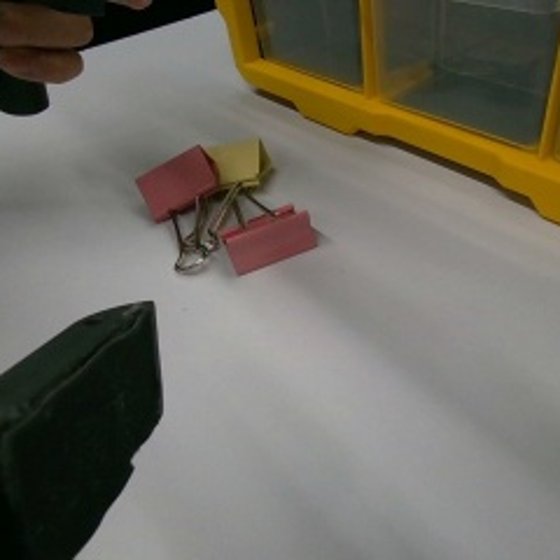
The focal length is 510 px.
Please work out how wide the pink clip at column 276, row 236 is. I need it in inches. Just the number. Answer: 0.9
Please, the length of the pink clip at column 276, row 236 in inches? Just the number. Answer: 1.6
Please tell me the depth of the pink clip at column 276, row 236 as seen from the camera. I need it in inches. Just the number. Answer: 9.6
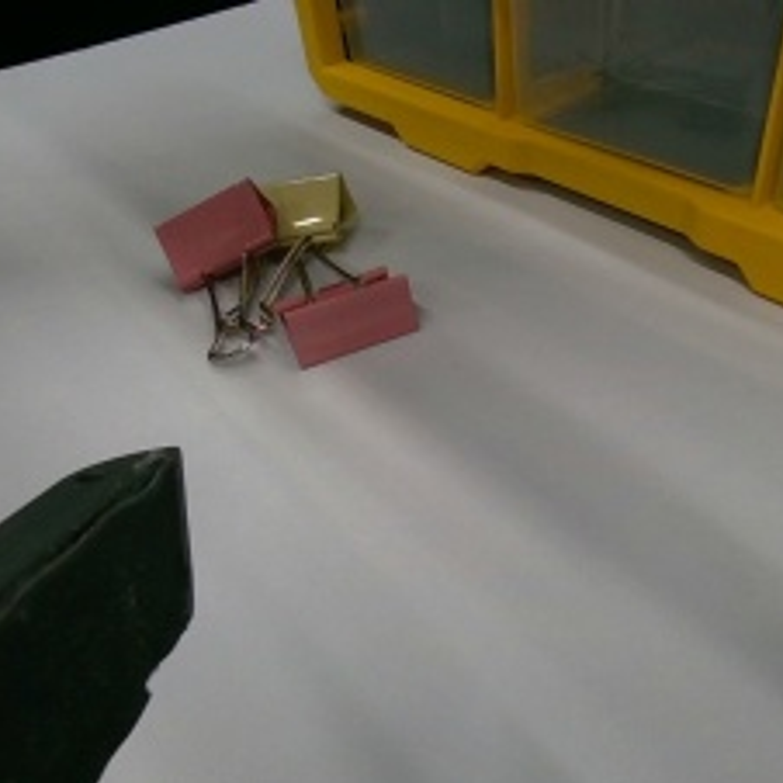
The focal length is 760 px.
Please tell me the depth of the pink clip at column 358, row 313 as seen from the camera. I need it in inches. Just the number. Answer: 9.6
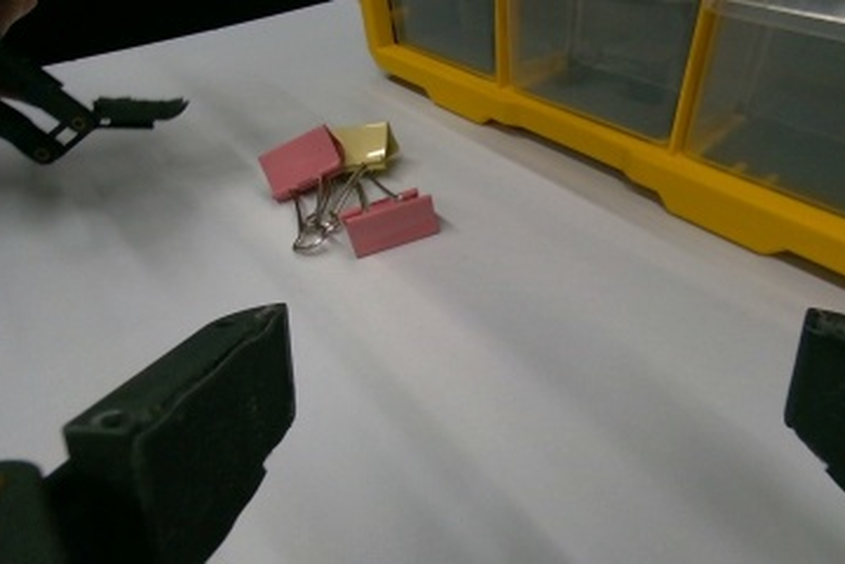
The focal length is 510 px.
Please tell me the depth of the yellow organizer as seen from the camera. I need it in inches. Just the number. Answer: 8.0
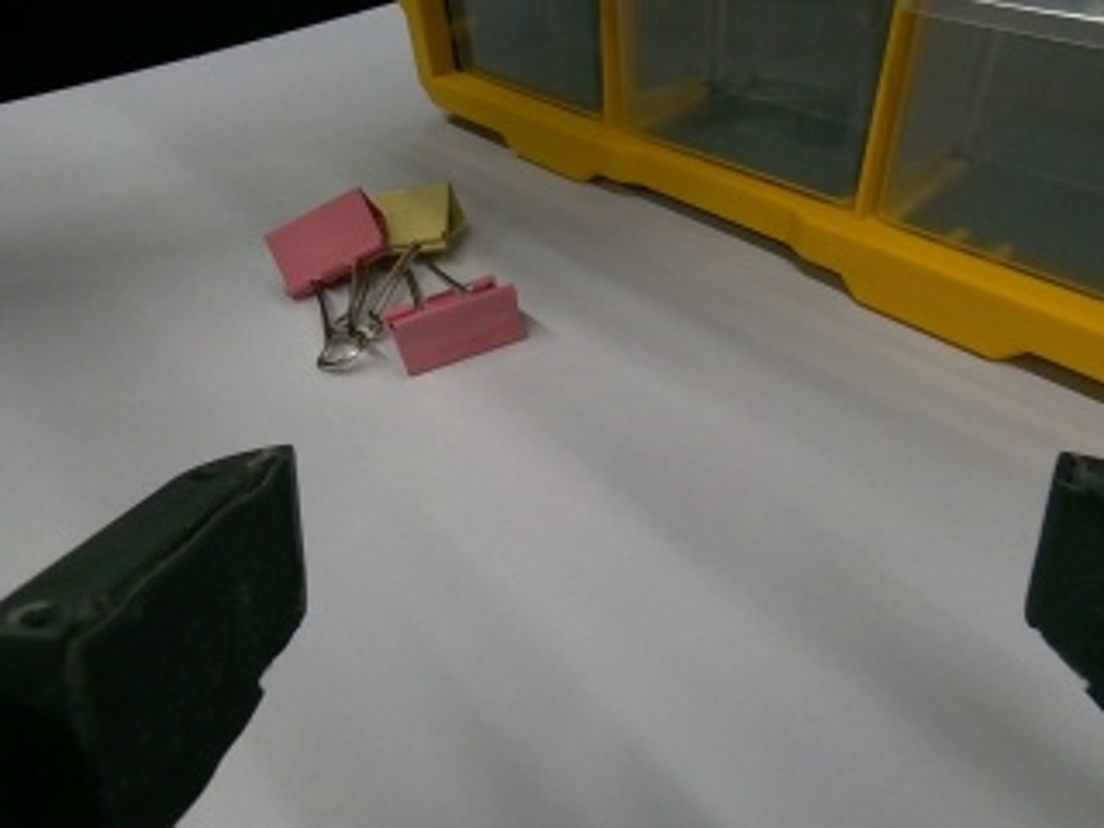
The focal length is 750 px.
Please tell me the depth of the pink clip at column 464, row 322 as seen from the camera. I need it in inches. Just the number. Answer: 9.7
